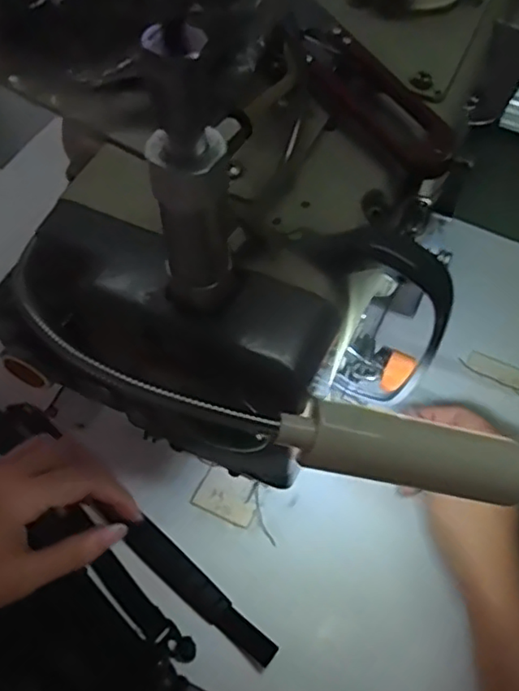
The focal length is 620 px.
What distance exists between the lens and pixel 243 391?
204 mm

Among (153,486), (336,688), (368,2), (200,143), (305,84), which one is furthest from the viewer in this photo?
(153,486)

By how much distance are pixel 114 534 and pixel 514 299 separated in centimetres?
33.5

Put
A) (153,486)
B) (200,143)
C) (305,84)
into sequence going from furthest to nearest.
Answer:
(153,486)
(305,84)
(200,143)

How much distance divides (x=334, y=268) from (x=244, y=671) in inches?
10.07

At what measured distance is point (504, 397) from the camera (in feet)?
1.415

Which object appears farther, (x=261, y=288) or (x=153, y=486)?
(x=153, y=486)

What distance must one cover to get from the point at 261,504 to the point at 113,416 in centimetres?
11.8

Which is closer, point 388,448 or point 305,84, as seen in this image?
point 388,448

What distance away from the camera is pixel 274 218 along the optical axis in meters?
0.213

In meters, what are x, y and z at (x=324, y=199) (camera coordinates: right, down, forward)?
(0.023, -0.051, 0.219)

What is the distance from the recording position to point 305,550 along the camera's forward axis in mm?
381

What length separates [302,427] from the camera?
18.8cm

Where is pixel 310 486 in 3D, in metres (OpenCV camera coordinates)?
(0.034, 0.093, 0.403)

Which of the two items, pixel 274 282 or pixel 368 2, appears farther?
pixel 368 2

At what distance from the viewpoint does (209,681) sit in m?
0.343

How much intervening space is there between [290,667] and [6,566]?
16.6cm

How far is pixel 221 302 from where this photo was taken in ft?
0.641

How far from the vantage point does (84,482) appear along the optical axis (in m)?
0.321

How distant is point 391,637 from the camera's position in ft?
1.161

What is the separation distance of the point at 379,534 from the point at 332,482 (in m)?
0.045

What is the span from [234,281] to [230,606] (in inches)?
9.45

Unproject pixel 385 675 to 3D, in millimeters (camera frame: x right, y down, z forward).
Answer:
(72, 189, 343)
